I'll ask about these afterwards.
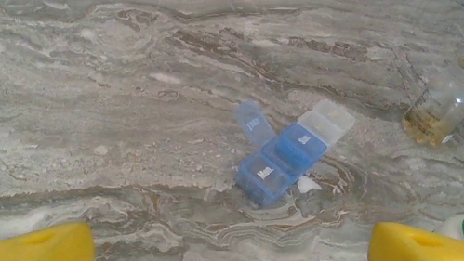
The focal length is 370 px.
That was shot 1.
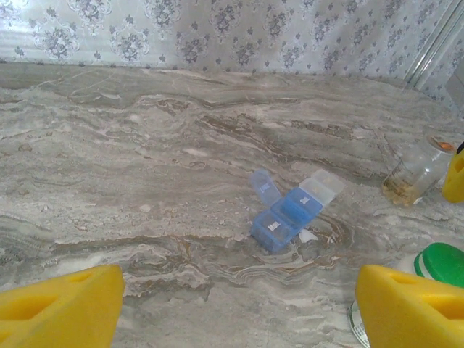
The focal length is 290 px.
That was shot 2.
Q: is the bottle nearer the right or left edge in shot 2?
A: right
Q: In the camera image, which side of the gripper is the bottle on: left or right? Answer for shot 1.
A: right
